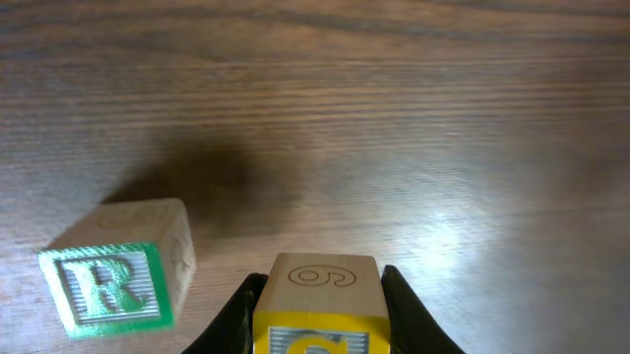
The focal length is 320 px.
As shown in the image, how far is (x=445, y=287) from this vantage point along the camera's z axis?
0.475 ft

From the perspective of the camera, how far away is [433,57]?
0.361 ft

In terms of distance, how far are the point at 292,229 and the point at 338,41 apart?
7.0 centimetres

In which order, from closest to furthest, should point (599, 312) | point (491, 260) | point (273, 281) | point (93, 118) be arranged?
point (273, 281)
point (93, 118)
point (491, 260)
point (599, 312)

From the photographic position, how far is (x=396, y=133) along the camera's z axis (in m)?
0.117

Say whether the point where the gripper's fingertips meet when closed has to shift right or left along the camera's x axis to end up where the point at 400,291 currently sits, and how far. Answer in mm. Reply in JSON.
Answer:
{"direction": "right", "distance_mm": 21}

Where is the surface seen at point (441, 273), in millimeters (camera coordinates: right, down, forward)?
(56, 43, 142)

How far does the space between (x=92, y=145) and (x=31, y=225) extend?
38 millimetres

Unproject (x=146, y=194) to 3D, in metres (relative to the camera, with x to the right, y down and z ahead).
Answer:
(-0.059, 0.006, 0.112)

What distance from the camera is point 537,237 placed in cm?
14.3

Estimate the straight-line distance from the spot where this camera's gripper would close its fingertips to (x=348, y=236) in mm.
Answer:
38

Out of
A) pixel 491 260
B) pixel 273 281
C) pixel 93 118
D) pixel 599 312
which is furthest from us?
pixel 599 312

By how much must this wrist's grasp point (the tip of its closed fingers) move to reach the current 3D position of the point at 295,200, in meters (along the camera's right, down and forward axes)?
(-0.006, -0.025, 0.025)

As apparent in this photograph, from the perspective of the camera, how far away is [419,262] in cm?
13.8

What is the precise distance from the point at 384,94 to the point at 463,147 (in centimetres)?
3.9

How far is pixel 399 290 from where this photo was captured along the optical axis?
0.247 feet

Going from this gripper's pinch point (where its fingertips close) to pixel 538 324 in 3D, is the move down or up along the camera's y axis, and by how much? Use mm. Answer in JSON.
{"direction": "down", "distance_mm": 42}

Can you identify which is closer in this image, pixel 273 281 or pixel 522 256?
pixel 273 281

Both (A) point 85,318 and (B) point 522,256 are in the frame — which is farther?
(B) point 522,256

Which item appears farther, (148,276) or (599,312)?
(599,312)

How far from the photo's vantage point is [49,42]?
0.305 feet

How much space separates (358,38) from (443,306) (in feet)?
0.404

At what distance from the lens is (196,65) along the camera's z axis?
0.100 meters

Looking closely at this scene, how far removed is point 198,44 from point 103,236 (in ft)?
0.207

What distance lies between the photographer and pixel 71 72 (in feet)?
0.316

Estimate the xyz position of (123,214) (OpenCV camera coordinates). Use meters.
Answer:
(-0.062, 0.012, 0.103)

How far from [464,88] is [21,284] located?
0.177 meters
